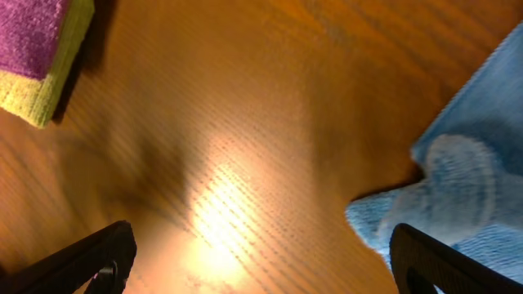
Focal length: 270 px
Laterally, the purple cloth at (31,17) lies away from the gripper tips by 6.6 in left.
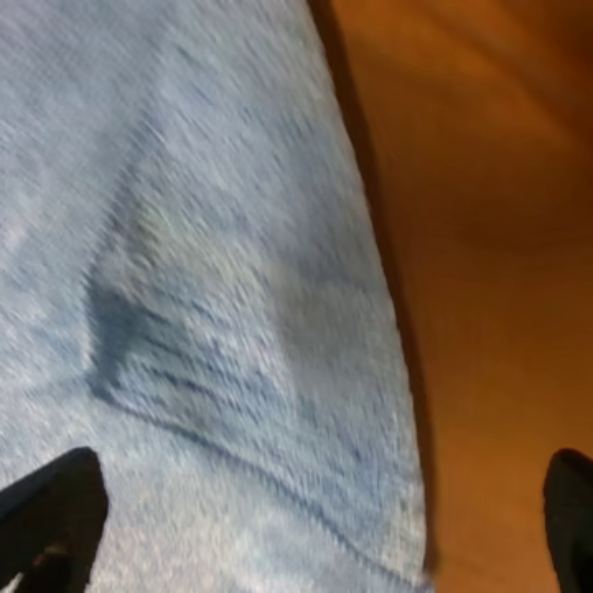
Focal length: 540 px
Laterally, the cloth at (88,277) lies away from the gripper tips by 2.7 in left.
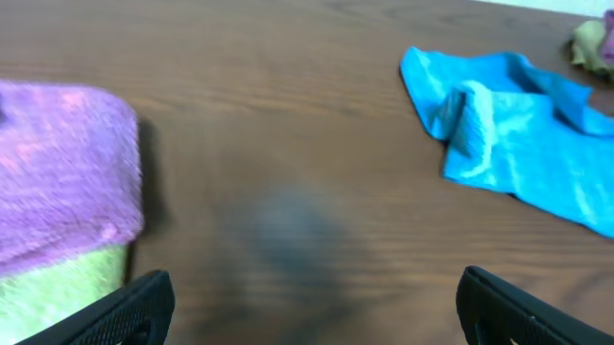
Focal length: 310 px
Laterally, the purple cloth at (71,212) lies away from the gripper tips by 4.6 in left.
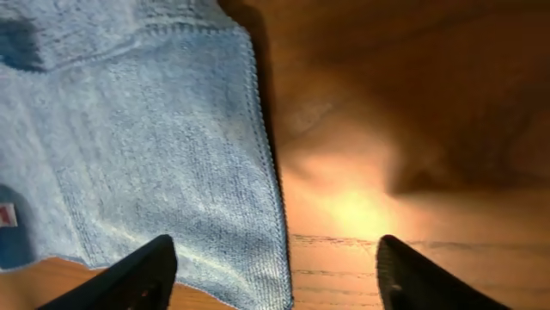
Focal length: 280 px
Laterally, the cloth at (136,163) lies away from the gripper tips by 3.1 in left.
